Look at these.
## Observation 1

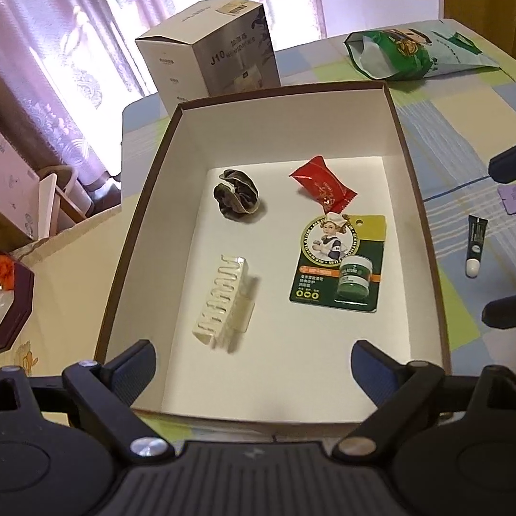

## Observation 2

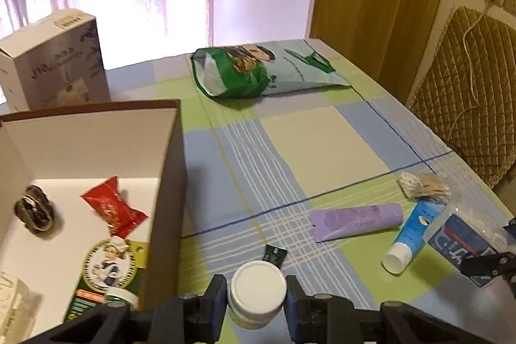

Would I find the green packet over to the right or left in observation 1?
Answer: right
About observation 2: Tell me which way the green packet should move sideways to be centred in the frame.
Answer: right
